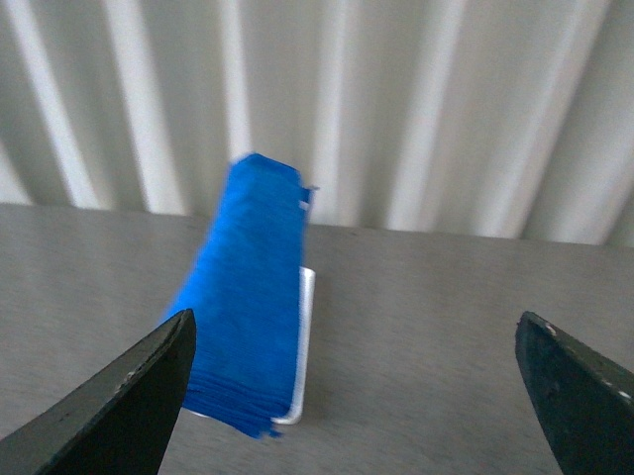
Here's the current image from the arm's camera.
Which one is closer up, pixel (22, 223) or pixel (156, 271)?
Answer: Pixel (156, 271)
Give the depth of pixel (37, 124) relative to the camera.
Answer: 66.3 centimetres
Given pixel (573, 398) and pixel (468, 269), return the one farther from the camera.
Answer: Pixel (468, 269)
